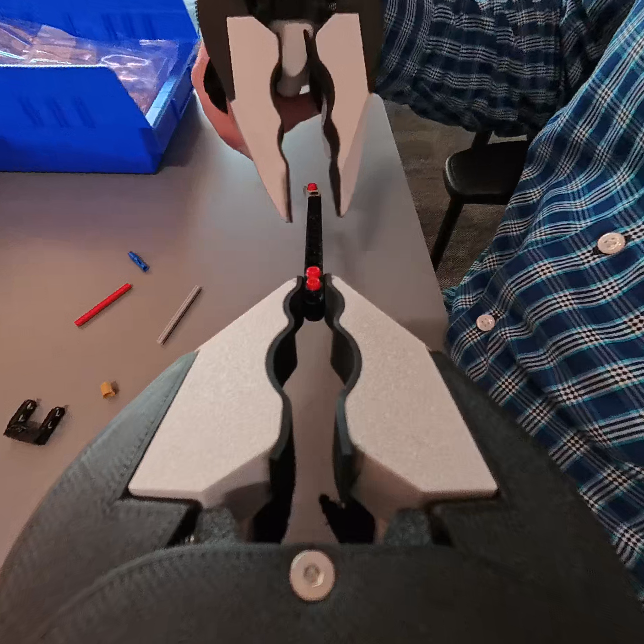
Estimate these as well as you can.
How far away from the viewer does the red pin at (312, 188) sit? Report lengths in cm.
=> Depth: 21.7 centimetres.
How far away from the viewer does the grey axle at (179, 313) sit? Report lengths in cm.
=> Depth: 27.2 centimetres.
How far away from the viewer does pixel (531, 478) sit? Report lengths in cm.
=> Depth: 6.6 centimetres.
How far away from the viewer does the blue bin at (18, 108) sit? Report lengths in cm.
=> Depth: 31.1 centimetres.
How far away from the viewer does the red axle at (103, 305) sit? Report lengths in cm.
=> Depth: 27.6 centimetres.
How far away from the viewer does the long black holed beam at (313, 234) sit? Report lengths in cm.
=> Depth: 17.0 centimetres.
